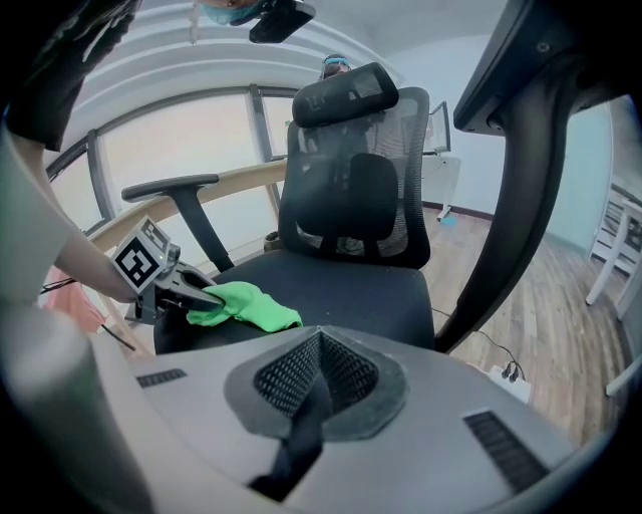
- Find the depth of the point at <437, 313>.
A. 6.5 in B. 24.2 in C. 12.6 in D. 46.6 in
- B
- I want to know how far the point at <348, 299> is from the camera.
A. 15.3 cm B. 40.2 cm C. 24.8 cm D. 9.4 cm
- C
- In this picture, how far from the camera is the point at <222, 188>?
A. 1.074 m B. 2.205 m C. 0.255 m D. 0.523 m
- D
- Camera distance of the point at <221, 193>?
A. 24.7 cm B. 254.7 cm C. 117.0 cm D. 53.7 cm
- D
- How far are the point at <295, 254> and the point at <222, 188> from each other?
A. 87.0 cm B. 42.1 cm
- B
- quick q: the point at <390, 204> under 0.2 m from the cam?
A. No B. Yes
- A
